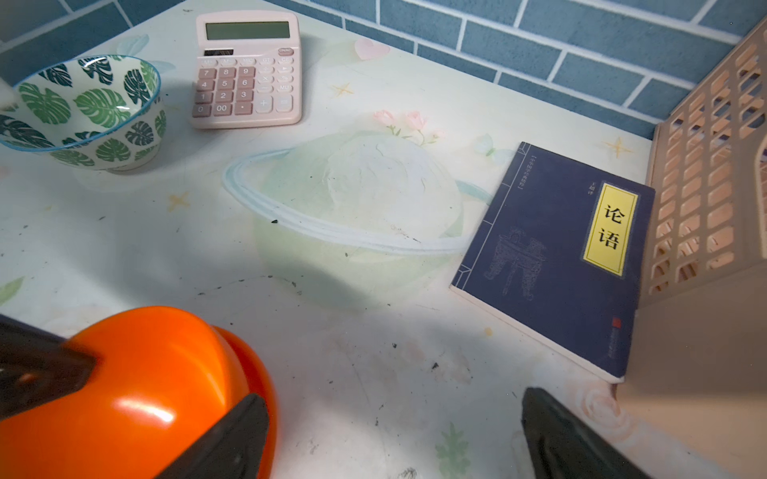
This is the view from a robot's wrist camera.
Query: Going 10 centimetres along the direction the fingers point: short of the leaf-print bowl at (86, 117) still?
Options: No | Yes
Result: Yes
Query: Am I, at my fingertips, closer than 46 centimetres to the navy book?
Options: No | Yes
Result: Yes
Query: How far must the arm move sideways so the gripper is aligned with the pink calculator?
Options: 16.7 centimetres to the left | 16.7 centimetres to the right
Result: 16.7 centimetres to the left
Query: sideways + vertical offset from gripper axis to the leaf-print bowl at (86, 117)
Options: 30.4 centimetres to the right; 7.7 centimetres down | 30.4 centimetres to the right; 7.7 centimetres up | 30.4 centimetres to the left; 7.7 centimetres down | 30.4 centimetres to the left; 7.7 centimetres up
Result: 30.4 centimetres to the left; 7.7 centimetres up
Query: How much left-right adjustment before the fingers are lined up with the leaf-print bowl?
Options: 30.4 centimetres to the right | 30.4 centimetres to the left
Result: 30.4 centimetres to the left
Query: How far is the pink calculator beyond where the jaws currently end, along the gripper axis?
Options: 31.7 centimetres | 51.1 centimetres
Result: 31.7 centimetres
